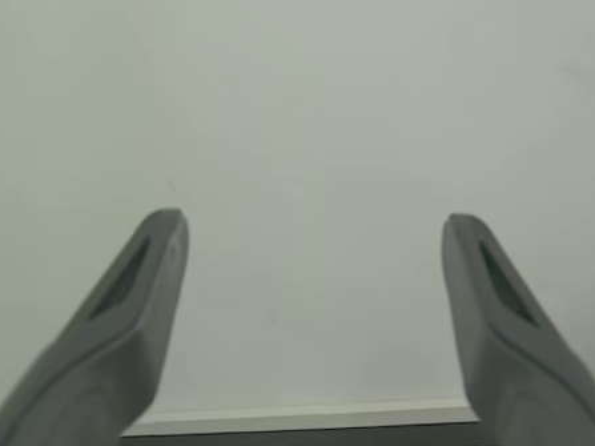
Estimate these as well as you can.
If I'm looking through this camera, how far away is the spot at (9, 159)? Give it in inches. 29.2 in
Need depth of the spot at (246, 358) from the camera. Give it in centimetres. 80.1 cm
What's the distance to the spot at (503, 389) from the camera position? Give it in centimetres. 8.2 cm
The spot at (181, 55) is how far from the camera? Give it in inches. 25.7 in
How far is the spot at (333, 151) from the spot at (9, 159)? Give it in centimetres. 37.1 cm
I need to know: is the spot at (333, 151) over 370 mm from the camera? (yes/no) yes
